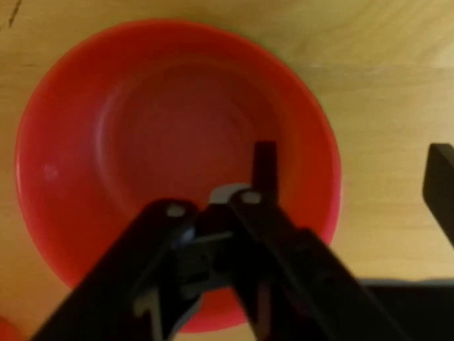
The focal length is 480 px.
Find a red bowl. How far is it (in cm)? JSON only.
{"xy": [154, 106], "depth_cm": 21.9}
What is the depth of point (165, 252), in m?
0.101
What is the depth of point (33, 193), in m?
0.183
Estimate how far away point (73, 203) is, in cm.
20.1
